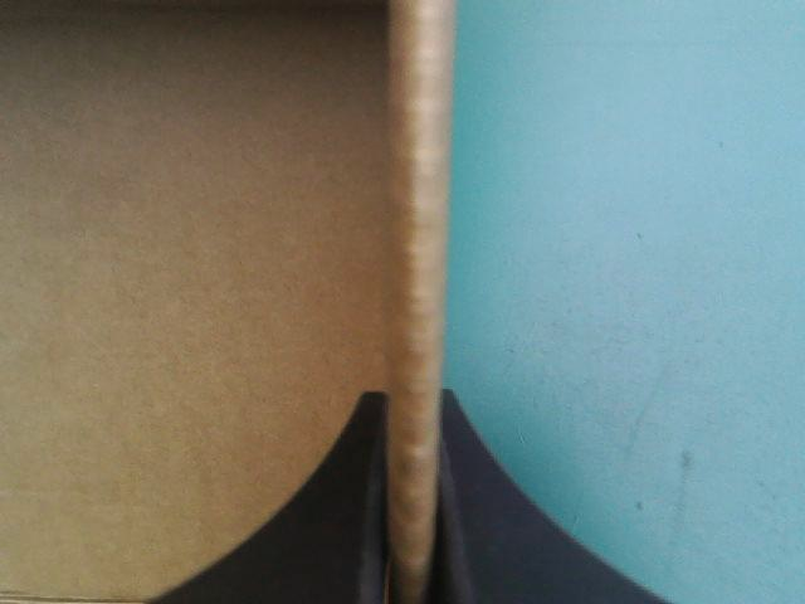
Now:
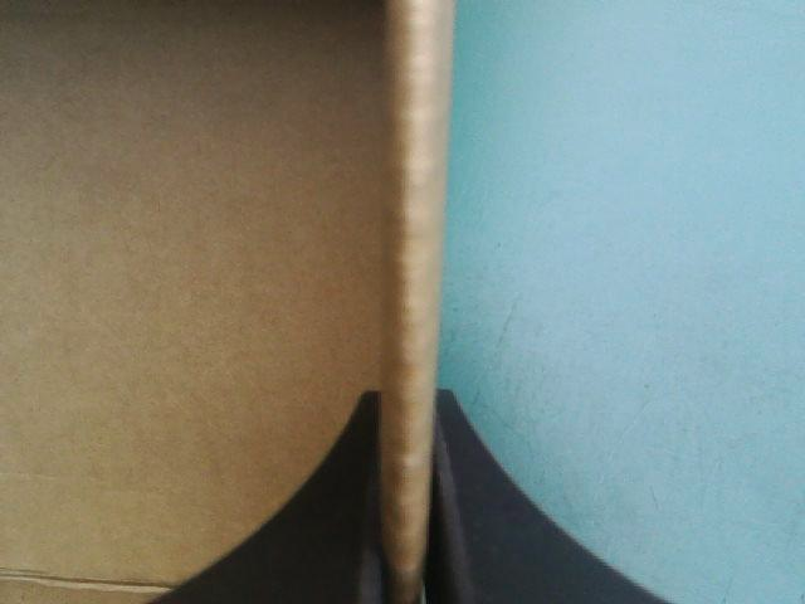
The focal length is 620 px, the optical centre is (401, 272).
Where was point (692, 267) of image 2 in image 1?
[542, 256]
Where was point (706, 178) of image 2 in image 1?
[551, 186]
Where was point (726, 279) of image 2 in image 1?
[568, 262]
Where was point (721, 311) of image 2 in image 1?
[565, 287]
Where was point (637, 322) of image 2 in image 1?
[502, 304]
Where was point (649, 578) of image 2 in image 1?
hidden
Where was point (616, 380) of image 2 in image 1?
[488, 350]
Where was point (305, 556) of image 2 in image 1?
on the gripper
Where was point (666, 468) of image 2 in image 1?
[526, 412]
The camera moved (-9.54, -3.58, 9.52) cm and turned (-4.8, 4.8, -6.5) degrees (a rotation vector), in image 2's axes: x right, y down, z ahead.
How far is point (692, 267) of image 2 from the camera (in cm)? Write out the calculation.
Same point in image 1: (542, 256)
Lens distortion: small
Without the rotation = (542, 256) rotated by (4.8, -4.8, 6.5) degrees = (493, 218)
Shift in x = 493 − 692 = -199 px
Pixels from centre = 493 − 401 = 92 px
Depth = (focal length × move right − pixels from centre × move ahead) ÷ shift = (620 × (-9.54) − 92 × 9.52) ÷ (-199) = (-5914.8 − 875.84) ÷ (-199) = -6790.64 ÷ (-199) = 34.1 cm
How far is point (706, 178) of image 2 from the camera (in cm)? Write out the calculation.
Same point in image 1: (551, 186)
Lens distortion: small
Without the rotation = (551, 186) rotated by (4.8, -4.8, 6.5) degrees = (510, 149)
Shift in x = 510 − 706 = -196 px
Pixels from centre = 510 − 401 = 109 px
Depth = (focal length × move right − pixels from centre × move ahead) ÷ shift = (620 × (-9.54) − 109 × 9.52) ÷ (-196) = (-5914.8 − 1037.68) ÷ (-196) = -6952.48 ÷ (-196) = 35.5 cm
